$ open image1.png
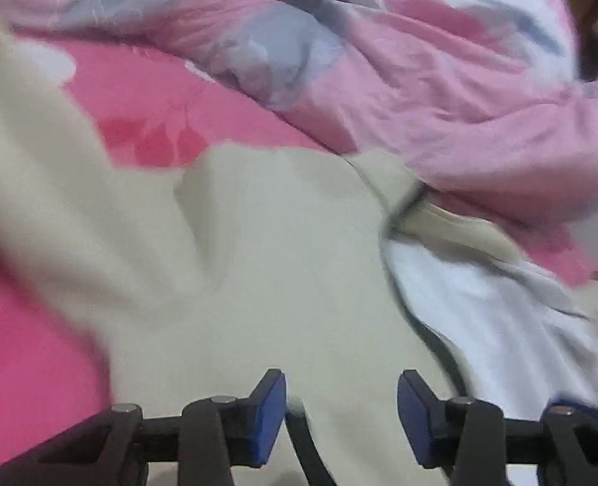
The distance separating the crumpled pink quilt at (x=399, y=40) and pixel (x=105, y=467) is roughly 27 in.
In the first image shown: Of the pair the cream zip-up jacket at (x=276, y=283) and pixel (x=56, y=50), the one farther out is pixel (x=56, y=50).
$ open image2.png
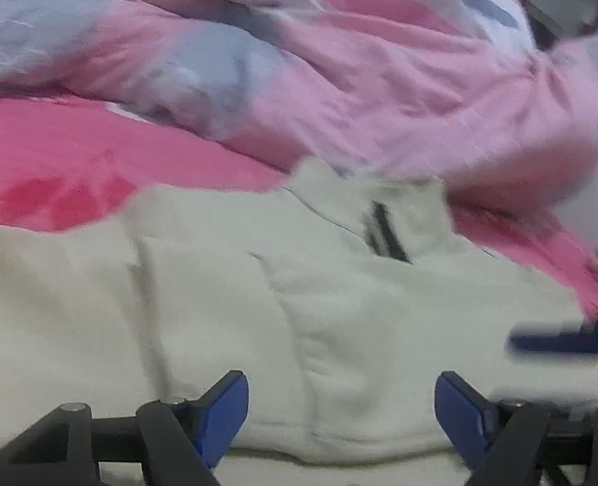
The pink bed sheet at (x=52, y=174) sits 12 in from the camera.
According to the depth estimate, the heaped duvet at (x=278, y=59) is 21 in from the camera.
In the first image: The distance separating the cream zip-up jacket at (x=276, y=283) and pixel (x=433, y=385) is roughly 5 in.
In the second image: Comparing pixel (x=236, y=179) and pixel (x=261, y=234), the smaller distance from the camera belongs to pixel (x=261, y=234).
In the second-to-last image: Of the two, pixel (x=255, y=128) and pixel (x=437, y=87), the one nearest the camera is pixel (x=255, y=128).
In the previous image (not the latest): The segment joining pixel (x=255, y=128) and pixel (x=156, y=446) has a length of 18 in.
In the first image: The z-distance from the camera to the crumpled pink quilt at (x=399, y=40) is 24 in.
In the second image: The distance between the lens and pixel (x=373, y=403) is 8 in.
